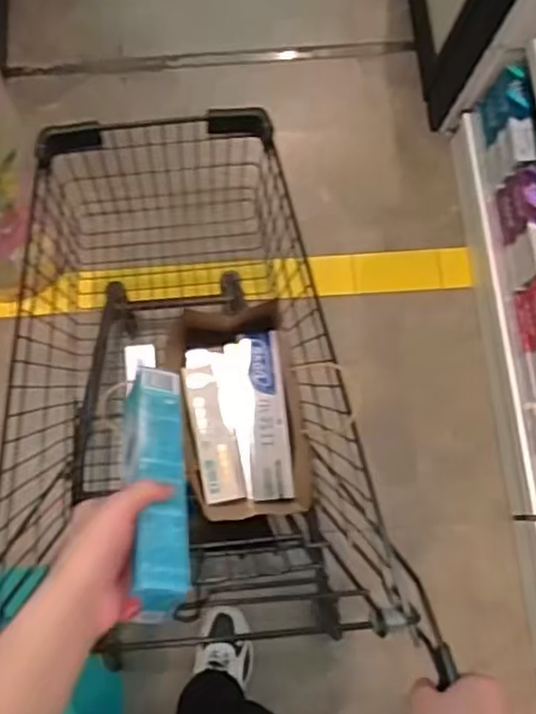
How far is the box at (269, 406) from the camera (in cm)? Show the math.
Edges: (262, 333), (272, 500)
Real span ~ 23.8 cm
Span in the image = sqrt((272 - 262)**2 + (500 - 333)**2) = 167 px
Focal length ~ 680 px
Distance from the camera = focal length * real span / span in the image = 680 * 23.8 / 167 = 96.9 cm
